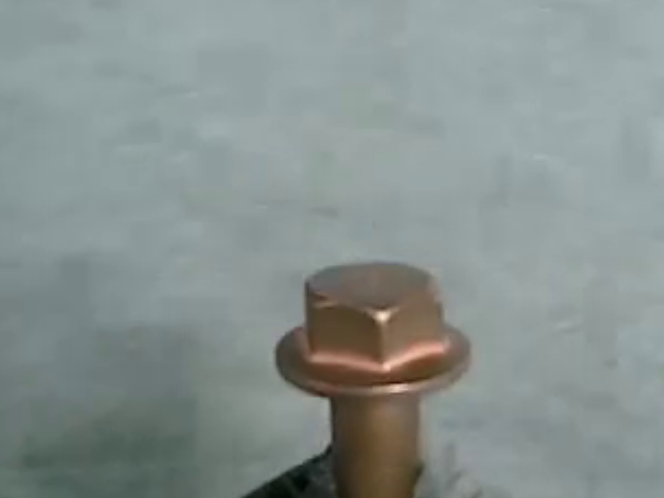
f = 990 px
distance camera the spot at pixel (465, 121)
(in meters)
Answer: 0.346 m
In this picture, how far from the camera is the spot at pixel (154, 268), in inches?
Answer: 11.7 in
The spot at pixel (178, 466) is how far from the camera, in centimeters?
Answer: 25.2 cm
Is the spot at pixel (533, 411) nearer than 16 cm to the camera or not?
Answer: no
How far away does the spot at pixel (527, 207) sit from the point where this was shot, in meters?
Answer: 0.318 m
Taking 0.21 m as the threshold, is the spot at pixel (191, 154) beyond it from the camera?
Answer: yes
